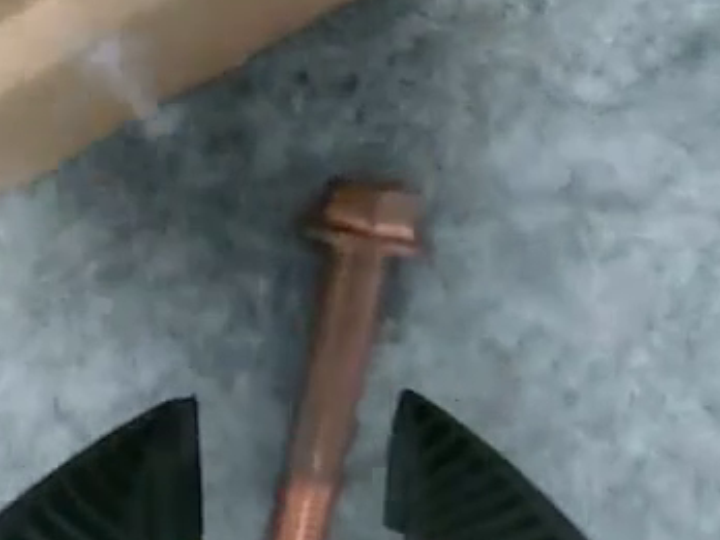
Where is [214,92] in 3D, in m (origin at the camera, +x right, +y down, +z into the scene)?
(-0.024, -0.029, 0.152)

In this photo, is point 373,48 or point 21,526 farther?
point 373,48

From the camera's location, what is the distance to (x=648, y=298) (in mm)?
162

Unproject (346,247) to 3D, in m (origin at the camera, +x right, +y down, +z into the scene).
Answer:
(-0.002, -0.004, 0.144)

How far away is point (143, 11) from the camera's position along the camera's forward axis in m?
0.084

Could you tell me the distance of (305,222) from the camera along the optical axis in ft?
0.483

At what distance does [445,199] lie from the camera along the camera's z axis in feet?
0.515

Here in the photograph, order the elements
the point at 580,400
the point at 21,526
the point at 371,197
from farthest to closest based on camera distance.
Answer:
the point at 580,400, the point at 371,197, the point at 21,526

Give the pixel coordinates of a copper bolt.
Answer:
[336, 375]

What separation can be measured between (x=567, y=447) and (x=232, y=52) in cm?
8.6

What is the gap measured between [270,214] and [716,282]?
7.5 cm

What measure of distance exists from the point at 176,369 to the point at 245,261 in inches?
0.85

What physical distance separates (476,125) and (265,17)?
0.046 metres

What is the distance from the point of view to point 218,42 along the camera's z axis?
12.2 centimetres

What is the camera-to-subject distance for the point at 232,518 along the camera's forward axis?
0.518 ft

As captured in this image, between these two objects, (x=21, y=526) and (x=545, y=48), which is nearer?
(x=21, y=526)

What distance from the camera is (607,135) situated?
0.159 metres

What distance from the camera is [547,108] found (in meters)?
0.157
